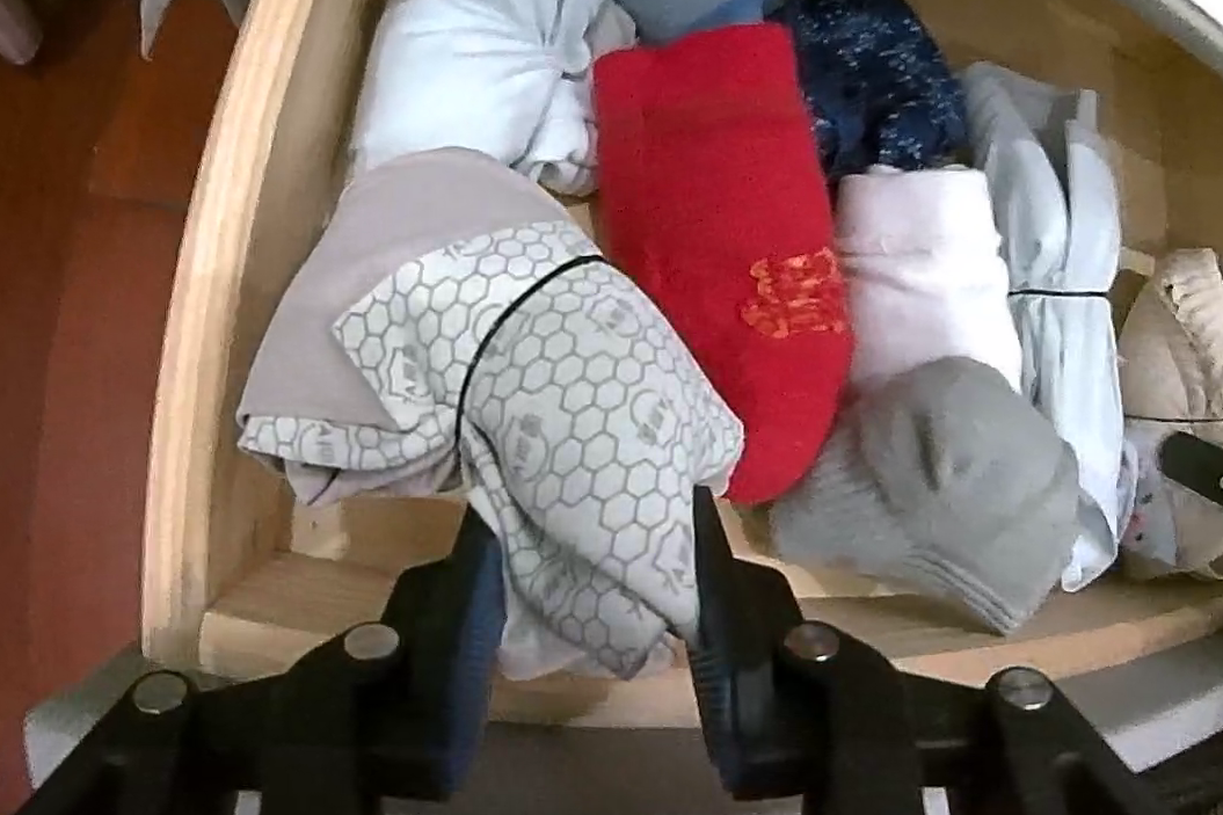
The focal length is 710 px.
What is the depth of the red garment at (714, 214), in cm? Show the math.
True size: about 13.4 cm
Opposite edges: (675, 43), (779, 492)
Size in the image = sqrt((779 - 675)^2 + (492 - 43)^2) = 461 px
Depth = focal length * true size / size in the image = 710 * 13.4 / 461 = 20.6 cm
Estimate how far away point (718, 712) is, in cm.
7.5
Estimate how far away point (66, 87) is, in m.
0.49
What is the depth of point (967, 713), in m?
0.07
